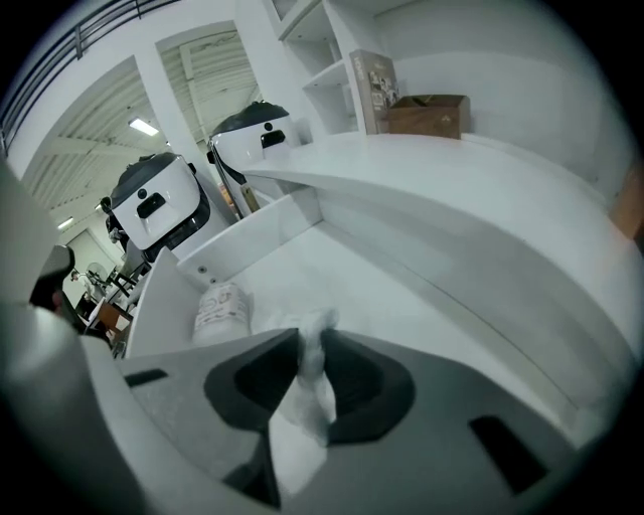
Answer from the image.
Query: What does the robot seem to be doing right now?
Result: Moving a small item into or out of an open drawer.
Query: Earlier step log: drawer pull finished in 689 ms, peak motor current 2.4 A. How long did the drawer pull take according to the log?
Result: 689 ms
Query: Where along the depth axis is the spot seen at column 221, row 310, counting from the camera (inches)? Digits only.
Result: 6.3
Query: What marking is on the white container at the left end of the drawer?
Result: It has reddish printed text on it.
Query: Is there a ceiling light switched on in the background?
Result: Yes, a bright ceiling light is on at the upper left.
